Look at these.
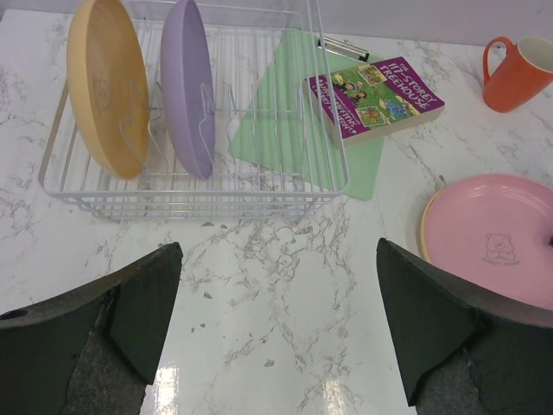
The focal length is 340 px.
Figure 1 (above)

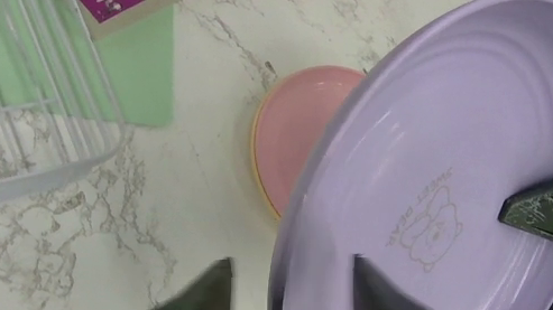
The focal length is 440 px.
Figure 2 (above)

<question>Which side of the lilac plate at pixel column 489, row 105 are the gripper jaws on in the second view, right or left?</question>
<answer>left</answer>
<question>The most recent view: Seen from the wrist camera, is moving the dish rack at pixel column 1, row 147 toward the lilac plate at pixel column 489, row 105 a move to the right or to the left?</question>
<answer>right</answer>
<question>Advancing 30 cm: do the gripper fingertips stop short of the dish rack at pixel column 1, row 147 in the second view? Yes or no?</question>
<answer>no</answer>
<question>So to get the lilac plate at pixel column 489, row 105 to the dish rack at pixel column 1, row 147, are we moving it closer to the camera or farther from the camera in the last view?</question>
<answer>farther</answer>
